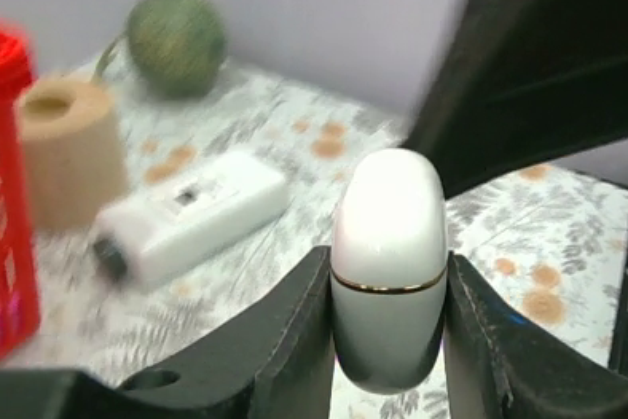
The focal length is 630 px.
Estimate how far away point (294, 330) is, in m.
0.094
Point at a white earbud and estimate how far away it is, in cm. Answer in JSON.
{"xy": [388, 254], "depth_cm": 11.2}
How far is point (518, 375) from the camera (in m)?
0.077
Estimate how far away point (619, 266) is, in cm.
62.5
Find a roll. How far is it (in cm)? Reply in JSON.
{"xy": [74, 155], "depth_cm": 52.6}
